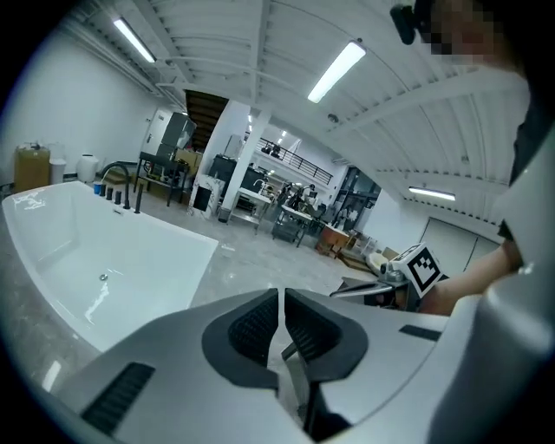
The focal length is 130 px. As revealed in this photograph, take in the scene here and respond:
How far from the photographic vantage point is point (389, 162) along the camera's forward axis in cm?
256.9

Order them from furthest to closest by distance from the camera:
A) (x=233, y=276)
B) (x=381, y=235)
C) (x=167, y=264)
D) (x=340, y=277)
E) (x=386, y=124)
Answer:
(x=381, y=235)
(x=340, y=277)
(x=386, y=124)
(x=233, y=276)
(x=167, y=264)

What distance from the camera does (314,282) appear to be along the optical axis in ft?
6.484

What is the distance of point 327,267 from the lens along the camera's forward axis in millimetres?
2788

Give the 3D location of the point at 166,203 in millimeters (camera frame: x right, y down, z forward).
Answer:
(-2354, -436, 2228)

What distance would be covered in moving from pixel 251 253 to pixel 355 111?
10.047 feet

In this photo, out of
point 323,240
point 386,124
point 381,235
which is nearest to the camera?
point 386,124

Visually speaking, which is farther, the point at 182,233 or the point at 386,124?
the point at 386,124

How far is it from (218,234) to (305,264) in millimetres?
1714

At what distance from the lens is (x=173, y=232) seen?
67.5 cm

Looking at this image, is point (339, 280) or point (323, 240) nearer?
point (339, 280)

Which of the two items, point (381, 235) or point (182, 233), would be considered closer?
point (182, 233)

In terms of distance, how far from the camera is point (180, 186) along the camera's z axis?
2476 mm

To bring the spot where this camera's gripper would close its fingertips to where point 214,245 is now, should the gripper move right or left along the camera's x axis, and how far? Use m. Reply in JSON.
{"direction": "left", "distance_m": 0.411}

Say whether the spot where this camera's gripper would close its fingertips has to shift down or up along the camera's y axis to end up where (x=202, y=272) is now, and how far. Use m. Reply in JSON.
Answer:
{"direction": "down", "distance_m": 0.167}

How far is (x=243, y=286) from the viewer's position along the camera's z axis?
4.242 feet

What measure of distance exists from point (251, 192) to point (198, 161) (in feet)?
4.708

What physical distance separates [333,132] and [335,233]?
2526mm

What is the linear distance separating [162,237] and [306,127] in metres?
3.426

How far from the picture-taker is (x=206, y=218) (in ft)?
7.790

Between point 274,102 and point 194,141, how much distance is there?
3271 millimetres

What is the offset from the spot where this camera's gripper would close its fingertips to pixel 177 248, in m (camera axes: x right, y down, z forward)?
(-0.556, 0.077, 0.483)

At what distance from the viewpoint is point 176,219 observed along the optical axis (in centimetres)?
188.9

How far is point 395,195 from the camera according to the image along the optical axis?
3.773 m

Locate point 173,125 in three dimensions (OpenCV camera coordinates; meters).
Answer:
(-2.600, -2.412, 2.206)

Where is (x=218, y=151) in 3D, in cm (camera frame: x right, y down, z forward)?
(-167.0, -200.1, 314.4)

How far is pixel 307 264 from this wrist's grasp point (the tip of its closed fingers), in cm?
257.3
